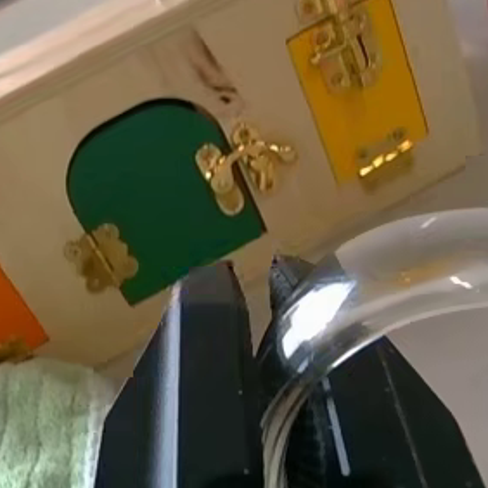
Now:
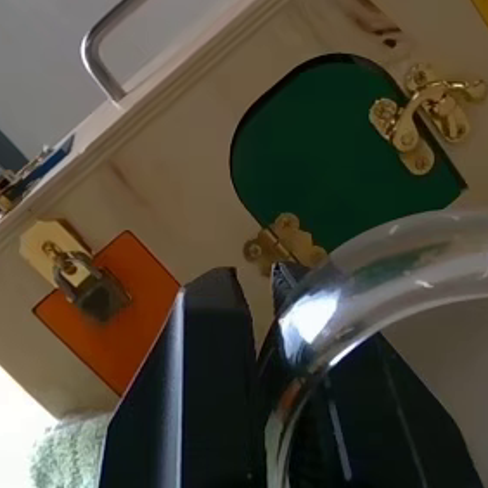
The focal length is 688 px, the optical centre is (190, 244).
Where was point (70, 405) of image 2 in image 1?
out of view
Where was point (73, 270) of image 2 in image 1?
out of view
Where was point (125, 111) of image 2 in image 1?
out of view
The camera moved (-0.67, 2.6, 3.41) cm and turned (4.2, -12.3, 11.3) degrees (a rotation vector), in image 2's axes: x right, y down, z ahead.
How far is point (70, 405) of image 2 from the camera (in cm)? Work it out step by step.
Same point in image 1: out of view, so can't triangulate
Depth by eye ≈ 27.3 cm
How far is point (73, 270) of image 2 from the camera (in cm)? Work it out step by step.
Same point in image 1: out of view, so can't triangulate
Depth by eye ≈ 25.3 cm
